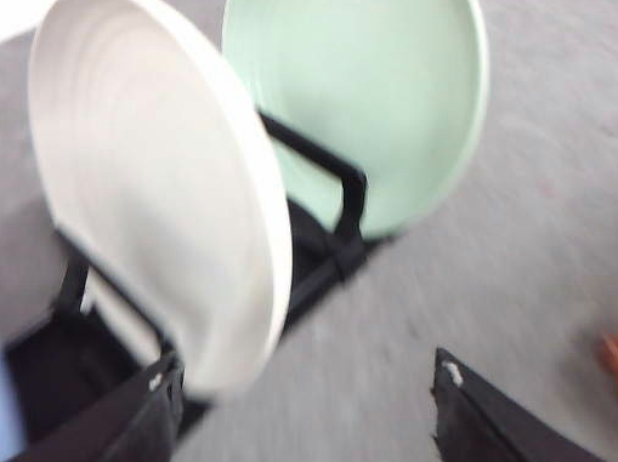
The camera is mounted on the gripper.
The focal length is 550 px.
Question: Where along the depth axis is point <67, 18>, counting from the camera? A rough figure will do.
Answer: 28 centimetres

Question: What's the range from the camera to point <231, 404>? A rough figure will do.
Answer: 32 centimetres

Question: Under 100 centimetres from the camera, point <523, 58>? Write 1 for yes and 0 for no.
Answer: 1

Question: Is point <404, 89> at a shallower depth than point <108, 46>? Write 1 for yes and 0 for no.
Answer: 0

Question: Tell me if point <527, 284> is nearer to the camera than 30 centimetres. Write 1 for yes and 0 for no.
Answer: 0

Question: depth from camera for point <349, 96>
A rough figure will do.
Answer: 37 centimetres

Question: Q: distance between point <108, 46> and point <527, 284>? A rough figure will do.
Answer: 29 centimetres

